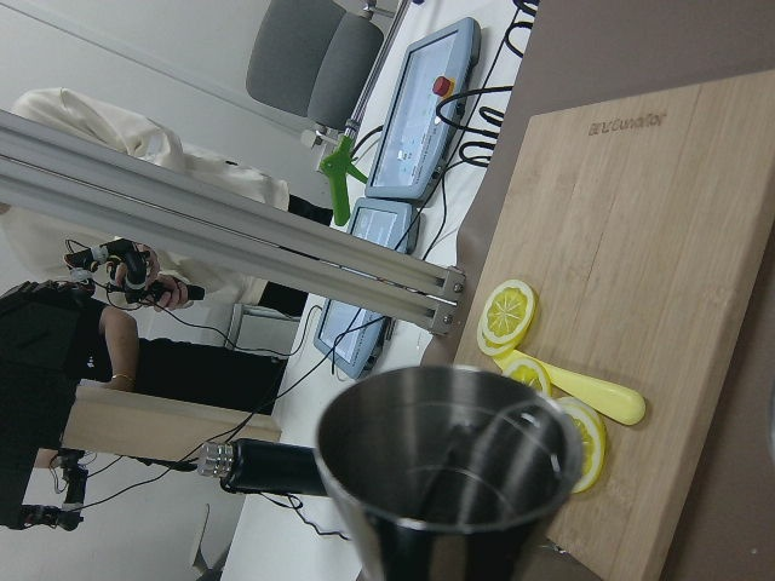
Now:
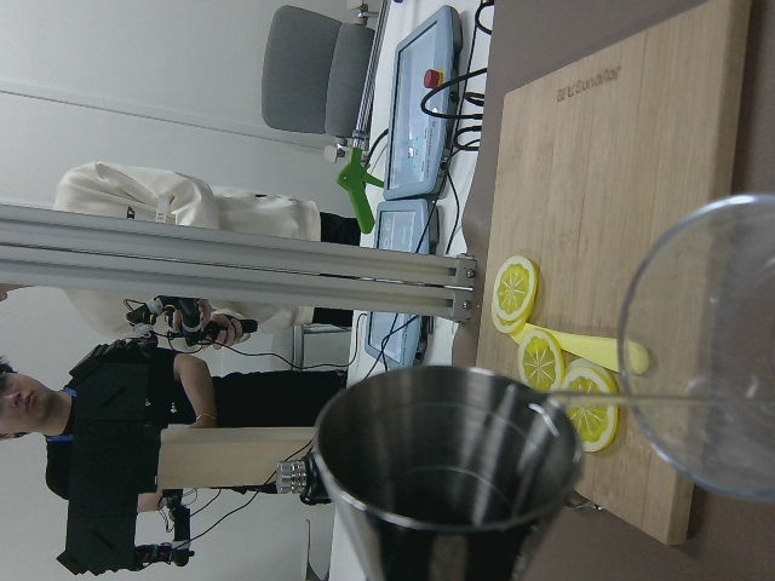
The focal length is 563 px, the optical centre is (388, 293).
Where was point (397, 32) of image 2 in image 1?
[411, 32]
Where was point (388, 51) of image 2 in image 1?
[399, 48]
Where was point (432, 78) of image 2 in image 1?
[443, 85]
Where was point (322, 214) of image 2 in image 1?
[291, 197]
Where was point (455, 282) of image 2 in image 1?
[441, 294]
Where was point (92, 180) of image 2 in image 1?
[54, 107]
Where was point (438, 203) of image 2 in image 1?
[423, 211]
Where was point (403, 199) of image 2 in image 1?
[386, 199]
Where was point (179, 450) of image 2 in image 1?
[94, 410]
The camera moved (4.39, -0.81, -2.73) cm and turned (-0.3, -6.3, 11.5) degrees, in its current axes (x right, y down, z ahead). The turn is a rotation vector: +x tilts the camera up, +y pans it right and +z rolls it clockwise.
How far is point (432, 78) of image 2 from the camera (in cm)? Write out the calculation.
Same point in image 1: (443, 85)
Lens distortion: small
With the camera's turn undone = (443, 85) rotated by (0.3, 6.3, -11.5) degrees = (462, 66)
Disparity in x = 462 - 432 = 30 px
Pixels from centre = 462 - 388 = 74 px
Depth = (focal length × move right - pixels from centre × move ahead) / disparity = (563 × 4.39 - 74 × (-2.73)) / 30 = (2471.57 - (-202.02)) / 30 = 2673.59 / 30 = 89.1 cm
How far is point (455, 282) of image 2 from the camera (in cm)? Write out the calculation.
Same point in image 1: (441, 294)
Lens distortion: small
With the camera's turn undone = (441, 294) rotated by (0.3, 6.3, -11.5) degrees = (503, 274)
Disparity in x = 503 - 455 = 48 px
Pixels from centre = 503 - 388 = 115 px
Depth = (focal length × move right - pixels from centre × move ahead) / disparity = (563 × 4.39 - 115 × (-2.73)) / 48 = (2471.57 - (-313.95)) / 48 = 2785.52 / 48 = 58.0 cm
